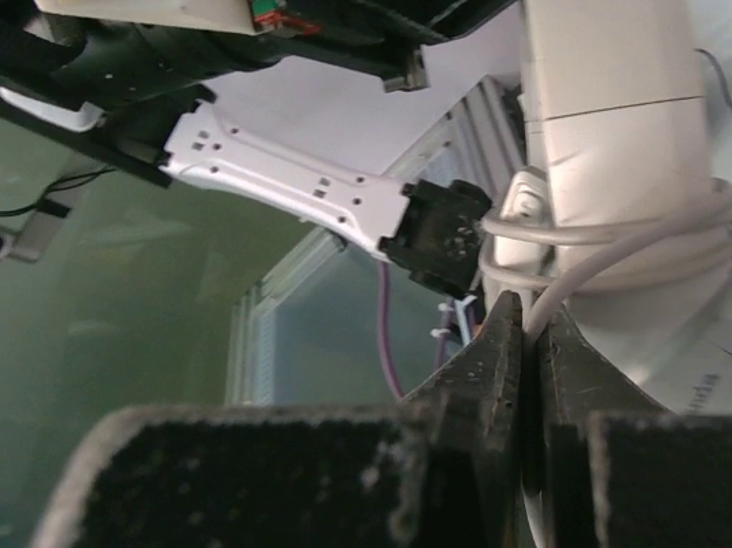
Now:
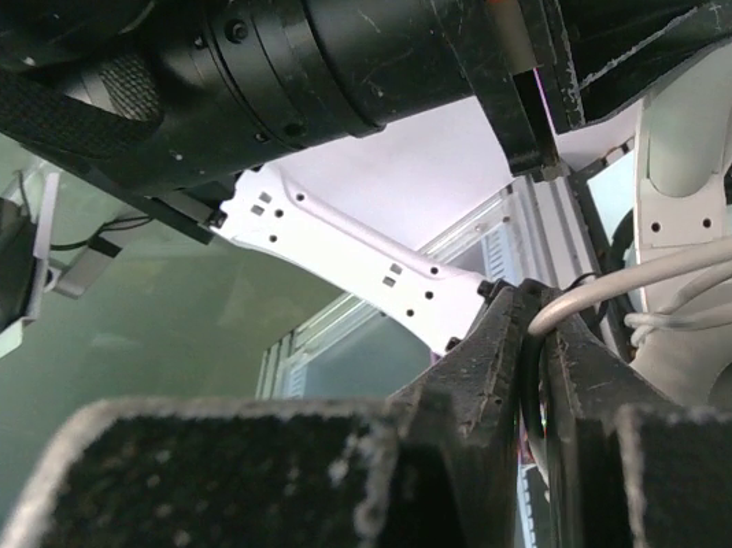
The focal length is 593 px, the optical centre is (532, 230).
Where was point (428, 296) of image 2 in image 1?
[356, 202]
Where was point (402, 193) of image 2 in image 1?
[344, 130]
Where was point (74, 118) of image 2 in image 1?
moved
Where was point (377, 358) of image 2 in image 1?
[338, 291]
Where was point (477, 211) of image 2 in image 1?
[421, 141]
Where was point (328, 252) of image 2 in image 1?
[260, 171]
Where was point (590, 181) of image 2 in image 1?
[519, 98]
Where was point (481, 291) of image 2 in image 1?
[404, 192]
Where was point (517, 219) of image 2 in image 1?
[457, 142]
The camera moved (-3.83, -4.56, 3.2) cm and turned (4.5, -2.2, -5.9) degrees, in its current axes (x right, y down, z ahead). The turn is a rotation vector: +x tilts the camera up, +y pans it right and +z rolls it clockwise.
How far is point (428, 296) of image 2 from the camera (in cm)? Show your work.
Match in image 1: (356, 202)
Lens distortion: small
With the camera's turn undone = (356, 202) rotated by (-4.5, 2.2, 5.9) degrees = (382, 232)
Shift in y = 232 - 296 = -64 px
Pixels from centre = 232 - 230 = 2 px
Depth = (focal length * move down - pixels from centre * move ahead) / shift = (593 * (-4.56) - 2 * 3.2) / (-64) = (-2704.08 - 6.4) / (-64) = -2710.48 / (-64) = 42.4 cm
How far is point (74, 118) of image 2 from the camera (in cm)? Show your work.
Match in image 1: it moved, so can't triangulate
Depth ~ 14.9 cm
